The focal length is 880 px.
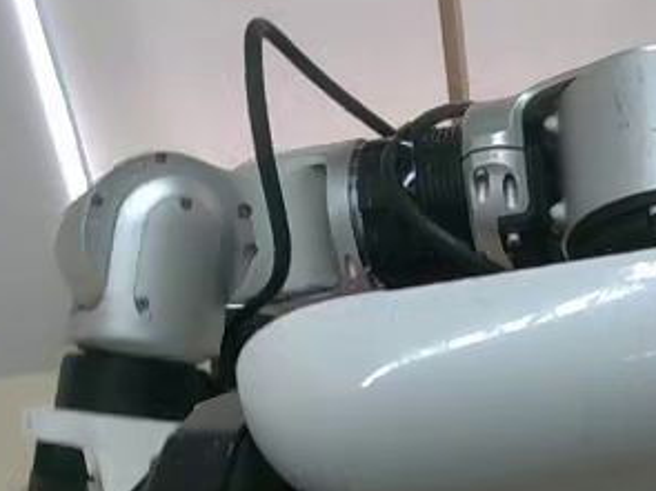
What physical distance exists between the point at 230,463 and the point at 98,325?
21.5 centimetres

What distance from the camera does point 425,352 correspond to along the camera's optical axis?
0.246ft

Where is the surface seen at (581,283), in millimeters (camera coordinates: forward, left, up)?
(76, -23, -3)

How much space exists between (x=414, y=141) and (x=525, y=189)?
4.7 centimetres

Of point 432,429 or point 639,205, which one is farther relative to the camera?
point 639,205

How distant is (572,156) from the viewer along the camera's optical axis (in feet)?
0.900

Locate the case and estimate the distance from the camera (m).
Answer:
(545,414), 0.073 m

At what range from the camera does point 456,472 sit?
76 millimetres

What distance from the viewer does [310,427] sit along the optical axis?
0.076 meters

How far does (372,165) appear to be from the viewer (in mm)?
310

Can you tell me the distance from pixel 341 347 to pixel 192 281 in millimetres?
225

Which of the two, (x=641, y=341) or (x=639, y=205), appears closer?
(x=641, y=341)

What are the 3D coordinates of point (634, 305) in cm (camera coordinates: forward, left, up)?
(7.3, -2.6, -0.5)

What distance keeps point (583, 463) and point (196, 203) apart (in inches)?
9.42

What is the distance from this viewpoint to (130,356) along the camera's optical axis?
11.30 inches

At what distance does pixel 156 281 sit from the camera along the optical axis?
0.291 meters

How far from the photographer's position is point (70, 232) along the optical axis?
0.990 ft
